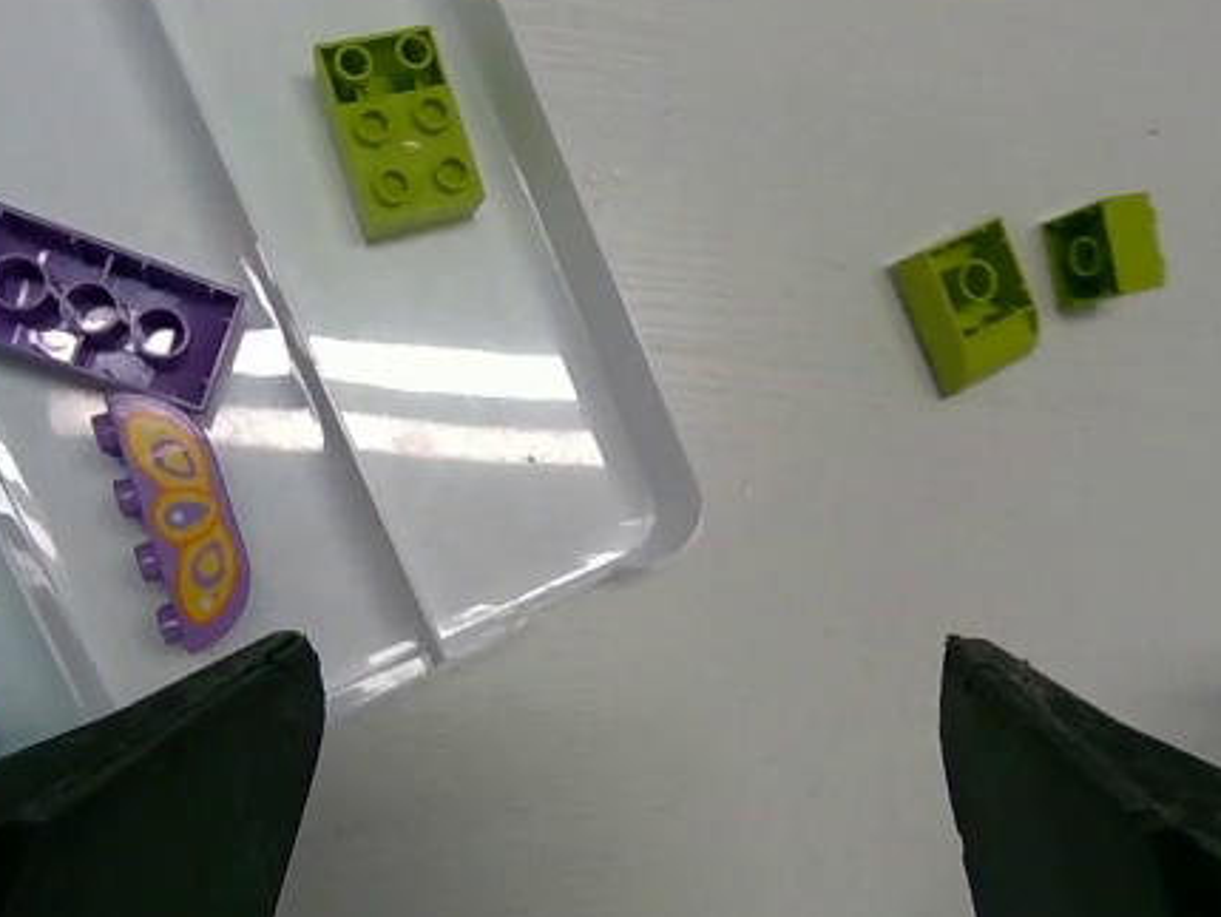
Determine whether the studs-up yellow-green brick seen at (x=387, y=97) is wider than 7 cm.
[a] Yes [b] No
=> [b]
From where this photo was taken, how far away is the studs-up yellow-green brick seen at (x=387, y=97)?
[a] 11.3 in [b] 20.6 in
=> [a]
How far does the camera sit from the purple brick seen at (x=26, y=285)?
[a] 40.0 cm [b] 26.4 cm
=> [b]
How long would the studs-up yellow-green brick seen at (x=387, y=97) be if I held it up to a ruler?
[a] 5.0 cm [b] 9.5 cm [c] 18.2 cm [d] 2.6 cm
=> [a]
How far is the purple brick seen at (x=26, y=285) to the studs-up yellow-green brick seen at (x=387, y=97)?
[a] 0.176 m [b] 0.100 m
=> [b]
